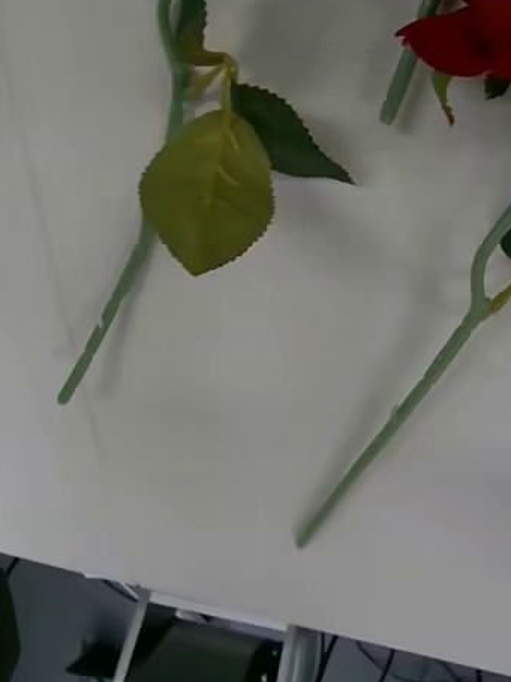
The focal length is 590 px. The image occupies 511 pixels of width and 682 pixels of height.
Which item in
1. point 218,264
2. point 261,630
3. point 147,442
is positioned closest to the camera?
point 218,264

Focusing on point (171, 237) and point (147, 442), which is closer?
point (171, 237)

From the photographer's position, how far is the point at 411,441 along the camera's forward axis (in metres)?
0.26

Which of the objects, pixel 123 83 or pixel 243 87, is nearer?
pixel 243 87

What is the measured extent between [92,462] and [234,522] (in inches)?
3.41

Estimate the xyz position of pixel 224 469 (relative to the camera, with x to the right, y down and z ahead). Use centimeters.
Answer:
(-1.6, 6.5, 30.6)

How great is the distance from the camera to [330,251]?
229 mm

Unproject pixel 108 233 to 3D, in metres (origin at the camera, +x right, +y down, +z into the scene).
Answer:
(-0.065, -0.048, 0.259)

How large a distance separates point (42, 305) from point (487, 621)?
0.27m

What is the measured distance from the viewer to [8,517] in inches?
15.48

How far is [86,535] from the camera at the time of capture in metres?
0.37

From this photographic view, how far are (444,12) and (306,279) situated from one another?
10.7 cm

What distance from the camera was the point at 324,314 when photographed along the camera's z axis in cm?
24.3

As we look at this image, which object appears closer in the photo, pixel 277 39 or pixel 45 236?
pixel 277 39

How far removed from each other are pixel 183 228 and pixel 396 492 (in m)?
0.17

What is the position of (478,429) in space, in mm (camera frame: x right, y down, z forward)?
(92, 36, 246)

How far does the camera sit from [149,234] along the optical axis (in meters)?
0.25

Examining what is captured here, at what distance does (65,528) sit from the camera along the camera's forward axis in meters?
0.38

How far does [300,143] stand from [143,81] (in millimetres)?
74

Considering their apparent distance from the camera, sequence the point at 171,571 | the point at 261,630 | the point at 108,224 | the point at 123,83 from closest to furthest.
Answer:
the point at 123,83 → the point at 108,224 → the point at 171,571 → the point at 261,630

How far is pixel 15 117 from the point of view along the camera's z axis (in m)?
0.25

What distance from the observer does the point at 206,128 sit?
191 millimetres

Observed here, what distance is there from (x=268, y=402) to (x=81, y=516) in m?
0.16
